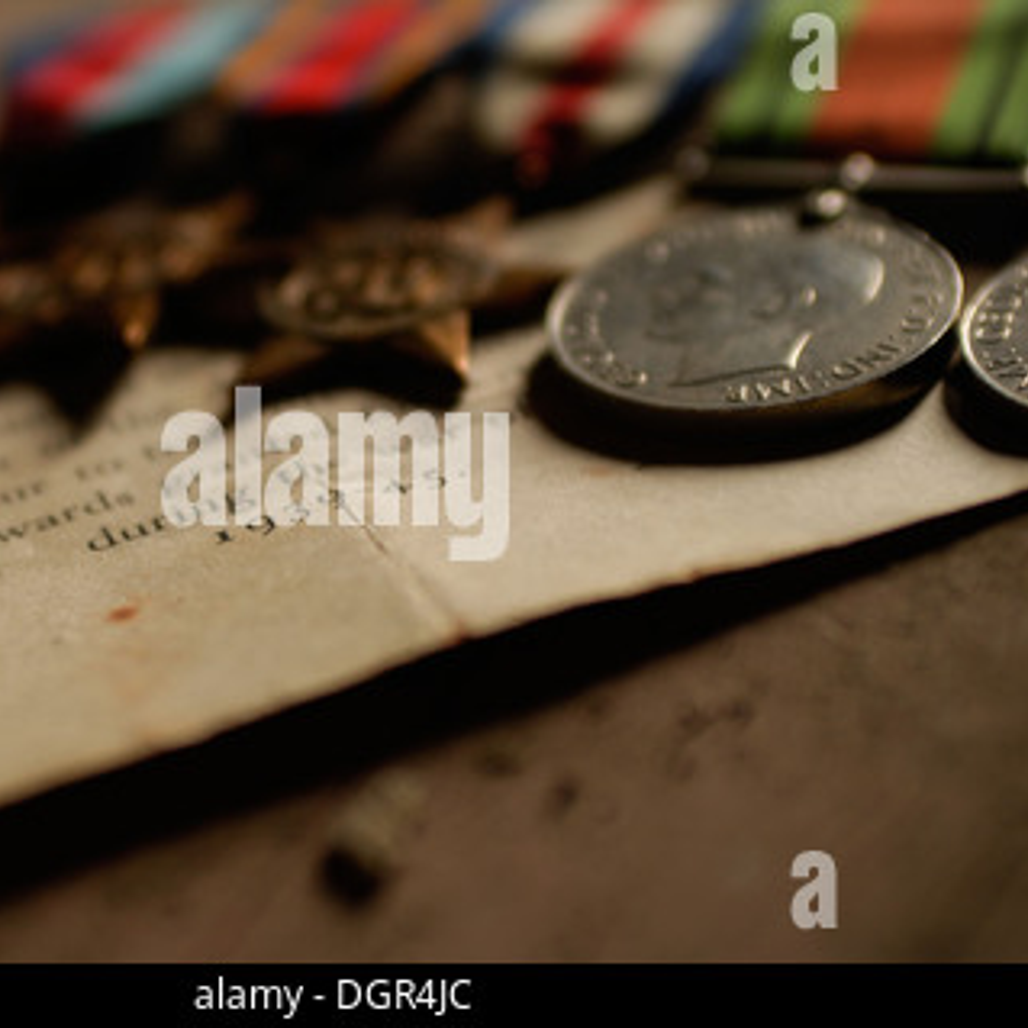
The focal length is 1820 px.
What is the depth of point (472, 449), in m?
0.169
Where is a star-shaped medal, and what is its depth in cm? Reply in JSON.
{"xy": [82, 288], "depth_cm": 20.0}
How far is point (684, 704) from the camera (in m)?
0.142
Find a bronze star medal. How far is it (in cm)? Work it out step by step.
Position in the image: (391, 304)
Opposite edges: (249, 359), (555, 272)
Apparent span = sqrt((555 - 249)^2 + (359 - 272)^2) = 318 px
Actual span ≈ 3.2 cm
Depth = focal length * actual span / apparent span = 1820 * 3.2 / 318 = 18.3 cm
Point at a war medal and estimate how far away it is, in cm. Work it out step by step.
Position in the image: (762, 317)
Opposite edges: (552, 336), (958, 294)
Apparent span = sqrt((958 - 552)^2 + (336 - 294)^2) = 408 px
Actual span ≈ 3.8 cm
Depth = focal length * actual span / apparent span = 1820 * 3.8 / 408 = 17.0 cm
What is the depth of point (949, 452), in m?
0.155
